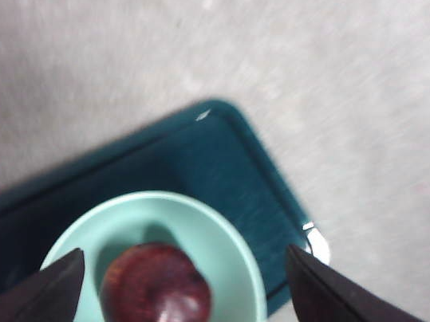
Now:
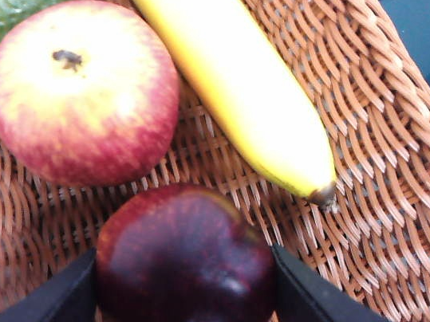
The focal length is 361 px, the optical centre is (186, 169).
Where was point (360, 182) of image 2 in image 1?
out of view
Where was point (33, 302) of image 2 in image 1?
on the gripper
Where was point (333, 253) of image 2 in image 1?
out of view
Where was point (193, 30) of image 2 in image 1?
out of view
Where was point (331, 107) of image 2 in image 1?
out of view
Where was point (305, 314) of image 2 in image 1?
on the gripper
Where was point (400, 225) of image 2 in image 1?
out of view
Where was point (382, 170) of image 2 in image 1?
out of view
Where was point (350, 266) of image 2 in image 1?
out of view
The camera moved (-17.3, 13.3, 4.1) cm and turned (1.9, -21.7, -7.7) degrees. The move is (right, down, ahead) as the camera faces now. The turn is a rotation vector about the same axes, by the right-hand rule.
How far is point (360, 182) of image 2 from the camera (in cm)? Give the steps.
In image 1: out of view, so can't triangulate
Depth by eye ≈ 15.2 cm
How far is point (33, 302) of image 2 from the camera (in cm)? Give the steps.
In image 1: it moves with the camera, so can't triangulate
Depth by eye ≈ 8.7 cm
